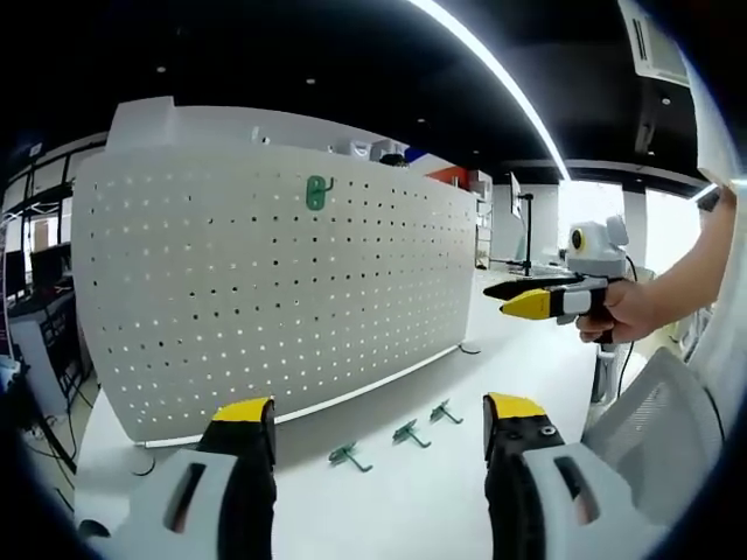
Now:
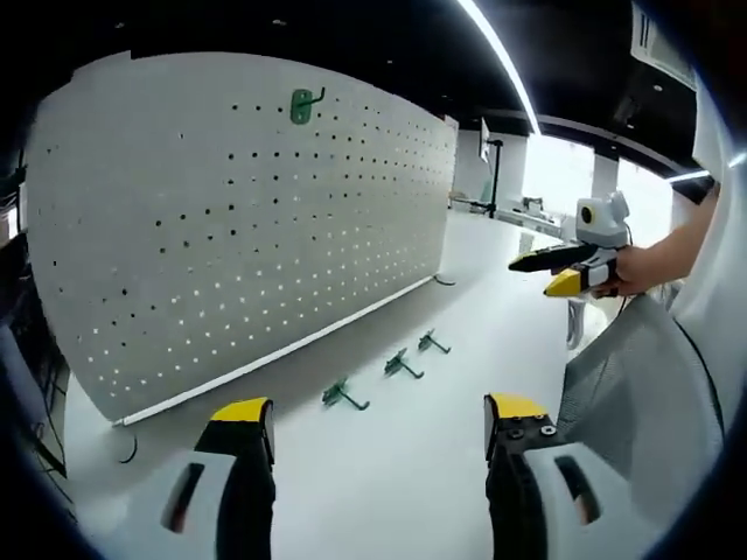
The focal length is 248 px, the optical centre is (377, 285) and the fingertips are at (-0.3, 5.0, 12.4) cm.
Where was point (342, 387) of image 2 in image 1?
[349, 450]
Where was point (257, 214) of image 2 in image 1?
[278, 293]
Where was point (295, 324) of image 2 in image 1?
[314, 390]
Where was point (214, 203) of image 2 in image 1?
[239, 282]
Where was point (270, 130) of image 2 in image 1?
[287, 216]
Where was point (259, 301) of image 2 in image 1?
[280, 368]
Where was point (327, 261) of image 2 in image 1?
[345, 336]
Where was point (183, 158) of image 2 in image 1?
[211, 240]
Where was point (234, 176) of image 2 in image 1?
[255, 260]
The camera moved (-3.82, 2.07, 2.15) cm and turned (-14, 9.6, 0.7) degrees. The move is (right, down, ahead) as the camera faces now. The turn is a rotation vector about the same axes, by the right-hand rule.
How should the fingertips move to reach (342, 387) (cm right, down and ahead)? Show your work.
Match in image 1: (349, 450)
Lens distortion: noticeable, but triangulation still works here
With the camera's turn undone = (349, 450) rotated by (14, -9.6, -0.7) degrees = (313, 377)
Parallax in x = 313 - 342 = -29 px
Pixels from centre = 313 - 377 = -64 px
Depth = (focal length * move right - pixels from centre * move ahead) / parallax = (248 * (-3.82) - (-64) * 2.15) / (-29) = (-947.36 - (-137.6)) / (-29) = -809.76 / (-29) = 27.9 cm
Right of the camera ~ -4.2 cm
Down from the camera ~ 12.3 cm
From the fingertips = (right, down, depth) - fingertips = (-4.2, 12.3, 27.9) - (-0.3, 5.0, 12.4) = (-3.9, 7.3, 15.5) cm
Is that point where the fingertips would close? no
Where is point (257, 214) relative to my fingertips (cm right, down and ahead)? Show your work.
Match in image 1: (278, 293)
Lens distortion: too large to triangulate
Depth by eye ~ 23.0 cm
Right of the camera ~ -12.5 cm
Down from the camera ~ -7.5 cm
From the fingertips = (right, down, depth) - fingertips = (-12.5, -7.5, 23.0) - (-0.3, 5.0, 12.4) = (-12.2, -12.5, 10.6) cm
Is that point where the fingertips would close? no
